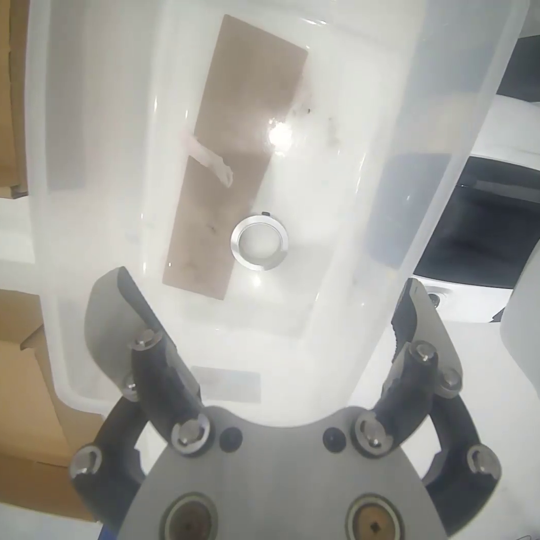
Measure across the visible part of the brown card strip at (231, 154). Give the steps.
Physical span ~ 21.3 cm
Opposite edges: (192, 291), (266, 32)
Span in pixels = sqrt((266 - 192)**2 + (291 - 32)**2) = 269 px
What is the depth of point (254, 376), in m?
0.219
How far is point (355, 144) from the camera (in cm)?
19.2
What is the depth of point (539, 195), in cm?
58.2
